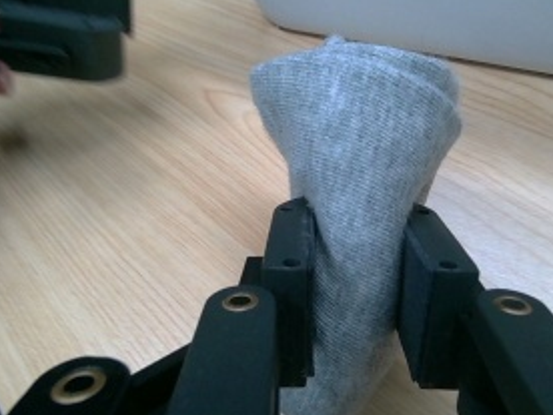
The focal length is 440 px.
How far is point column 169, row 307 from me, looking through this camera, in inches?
5.9 in
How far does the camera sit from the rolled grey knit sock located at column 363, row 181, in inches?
2.9 in
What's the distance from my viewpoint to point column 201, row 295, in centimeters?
14.9 cm
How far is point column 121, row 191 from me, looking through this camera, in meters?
0.193 m
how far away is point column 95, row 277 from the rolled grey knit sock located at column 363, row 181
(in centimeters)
13.1 cm
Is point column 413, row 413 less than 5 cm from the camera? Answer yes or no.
No
